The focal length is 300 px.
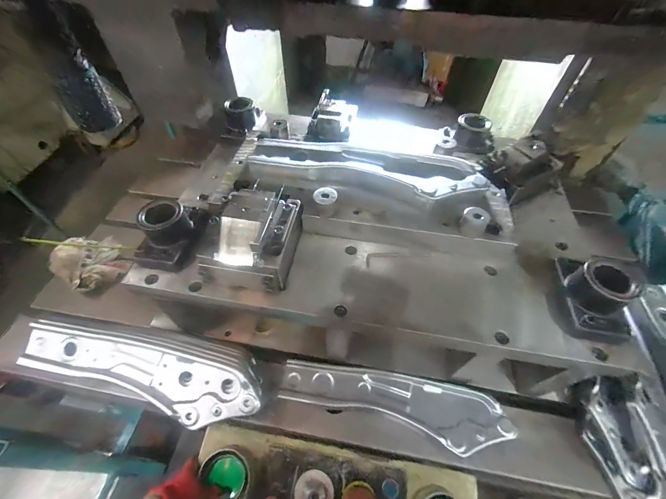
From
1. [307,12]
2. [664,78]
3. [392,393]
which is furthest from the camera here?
[307,12]

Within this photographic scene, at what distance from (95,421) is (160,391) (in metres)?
1.225

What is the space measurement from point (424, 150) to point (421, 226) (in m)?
0.330

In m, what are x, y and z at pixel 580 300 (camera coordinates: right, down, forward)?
(0.371, 0.076, 0.453)

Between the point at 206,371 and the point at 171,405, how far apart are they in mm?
73

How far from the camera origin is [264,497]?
52.4cm

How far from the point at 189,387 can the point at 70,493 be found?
0.719 metres

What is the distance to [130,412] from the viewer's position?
1.021 meters

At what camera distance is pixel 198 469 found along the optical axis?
1.714 ft

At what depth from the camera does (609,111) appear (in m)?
0.829

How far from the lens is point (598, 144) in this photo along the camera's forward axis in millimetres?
882

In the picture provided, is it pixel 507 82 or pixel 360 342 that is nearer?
pixel 360 342

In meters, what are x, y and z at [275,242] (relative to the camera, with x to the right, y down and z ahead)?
(-0.087, -0.011, 0.457)

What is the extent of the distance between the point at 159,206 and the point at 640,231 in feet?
7.485

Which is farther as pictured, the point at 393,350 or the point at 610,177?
the point at 610,177

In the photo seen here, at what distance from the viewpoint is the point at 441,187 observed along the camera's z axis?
0.534 meters

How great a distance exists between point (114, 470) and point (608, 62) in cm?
177.2

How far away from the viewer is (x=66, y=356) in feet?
1.768

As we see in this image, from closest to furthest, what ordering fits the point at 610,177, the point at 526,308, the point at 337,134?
1. the point at 526,308
2. the point at 337,134
3. the point at 610,177

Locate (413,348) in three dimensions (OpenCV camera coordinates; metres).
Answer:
(0.160, 0.196, 0.598)

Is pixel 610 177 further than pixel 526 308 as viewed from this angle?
Yes

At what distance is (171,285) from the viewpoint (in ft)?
1.611

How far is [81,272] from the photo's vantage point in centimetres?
71.7
